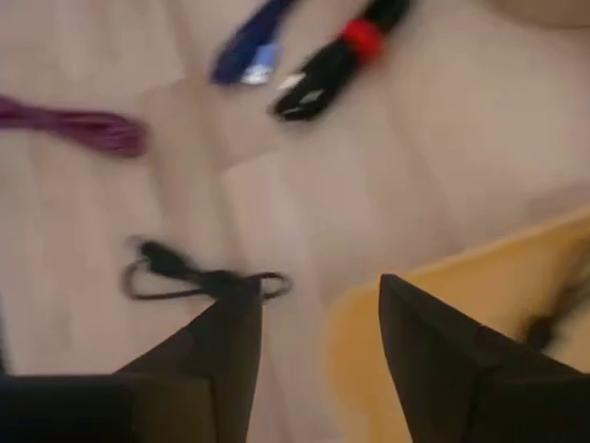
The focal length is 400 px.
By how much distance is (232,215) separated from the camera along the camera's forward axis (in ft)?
0.914

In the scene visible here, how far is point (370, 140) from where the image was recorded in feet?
0.883

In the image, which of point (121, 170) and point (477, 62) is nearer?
point (477, 62)

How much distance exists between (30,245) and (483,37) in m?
0.361

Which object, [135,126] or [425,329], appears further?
[135,126]

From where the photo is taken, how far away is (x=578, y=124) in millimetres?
250

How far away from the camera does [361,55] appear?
0.259 metres

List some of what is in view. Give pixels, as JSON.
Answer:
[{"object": "dark cable", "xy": [578, 289]}, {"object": "small black cable", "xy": [203, 282]}]

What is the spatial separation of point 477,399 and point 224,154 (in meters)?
0.248

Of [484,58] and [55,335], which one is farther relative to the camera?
[55,335]

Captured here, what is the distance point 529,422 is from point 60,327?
0.319 metres

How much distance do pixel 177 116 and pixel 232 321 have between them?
0.252m

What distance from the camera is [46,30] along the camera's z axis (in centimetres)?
32.2

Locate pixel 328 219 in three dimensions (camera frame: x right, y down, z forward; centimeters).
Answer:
(2.3, -0.1, 26.8)

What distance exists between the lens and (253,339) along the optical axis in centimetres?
8.6

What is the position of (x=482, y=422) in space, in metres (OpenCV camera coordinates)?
(0.029, 0.031, 0.061)

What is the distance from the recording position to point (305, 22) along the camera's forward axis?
28.6 cm

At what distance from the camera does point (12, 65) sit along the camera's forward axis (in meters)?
0.323
